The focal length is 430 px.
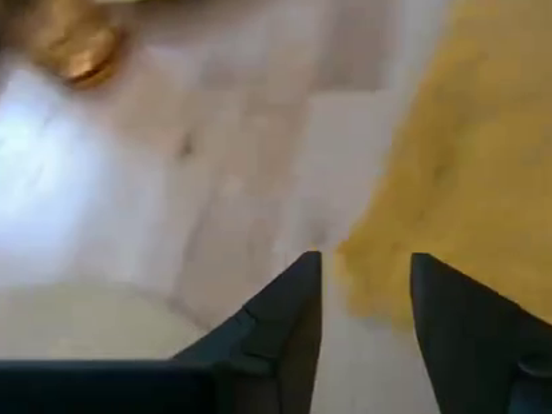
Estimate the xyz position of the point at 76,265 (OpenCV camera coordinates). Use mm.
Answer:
(-113, 33, 263)

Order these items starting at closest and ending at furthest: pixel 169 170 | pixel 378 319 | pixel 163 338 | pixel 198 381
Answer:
1. pixel 198 381
2. pixel 378 319
3. pixel 163 338
4. pixel 169 170

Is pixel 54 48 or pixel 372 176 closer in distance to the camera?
pixel 372 176

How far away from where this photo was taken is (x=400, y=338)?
0.607ft

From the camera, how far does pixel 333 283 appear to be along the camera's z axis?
0.20m

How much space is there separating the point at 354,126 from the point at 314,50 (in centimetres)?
6.6

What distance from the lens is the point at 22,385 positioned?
38 mm

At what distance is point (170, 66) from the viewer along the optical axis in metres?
0.30

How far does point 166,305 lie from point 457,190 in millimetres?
159

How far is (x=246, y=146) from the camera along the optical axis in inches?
10.05

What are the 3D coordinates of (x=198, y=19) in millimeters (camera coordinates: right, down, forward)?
(-55, -135, 315)

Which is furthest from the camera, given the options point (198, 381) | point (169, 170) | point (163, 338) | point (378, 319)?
point (169, 170)

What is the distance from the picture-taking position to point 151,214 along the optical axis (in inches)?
10.21

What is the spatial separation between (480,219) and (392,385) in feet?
0.27

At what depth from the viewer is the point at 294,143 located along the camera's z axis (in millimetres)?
245

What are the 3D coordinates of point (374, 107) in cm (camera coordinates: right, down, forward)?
(5.6, -5.6, 23.6)

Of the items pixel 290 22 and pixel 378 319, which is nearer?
pixel 378 319

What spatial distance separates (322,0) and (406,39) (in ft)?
0.23

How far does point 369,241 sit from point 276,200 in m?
0.06

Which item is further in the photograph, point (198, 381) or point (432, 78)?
point (432, 78)

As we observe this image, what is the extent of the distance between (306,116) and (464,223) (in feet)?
0.35

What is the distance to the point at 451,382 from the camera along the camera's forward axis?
79 millimetres

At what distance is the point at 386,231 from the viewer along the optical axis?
0.670 feet
